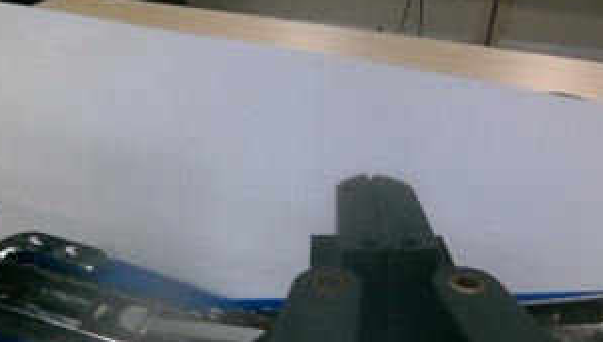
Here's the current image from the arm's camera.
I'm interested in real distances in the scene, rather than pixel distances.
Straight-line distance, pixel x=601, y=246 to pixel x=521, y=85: 0.173 m.
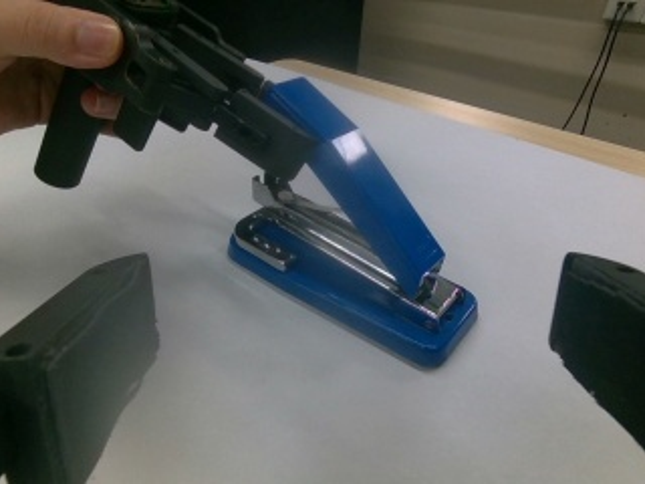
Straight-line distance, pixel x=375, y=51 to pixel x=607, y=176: 1.375 m.
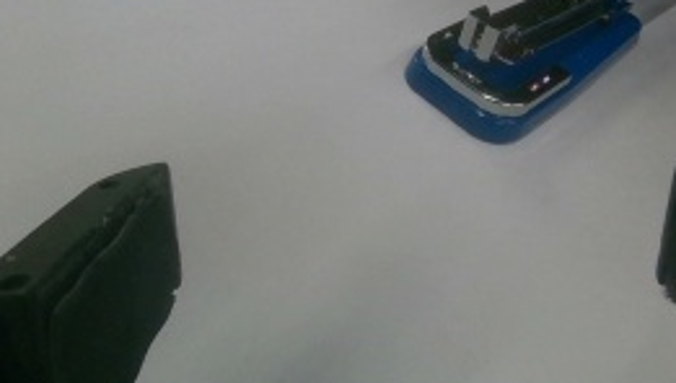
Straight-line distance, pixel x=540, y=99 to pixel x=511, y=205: 0.049 m.
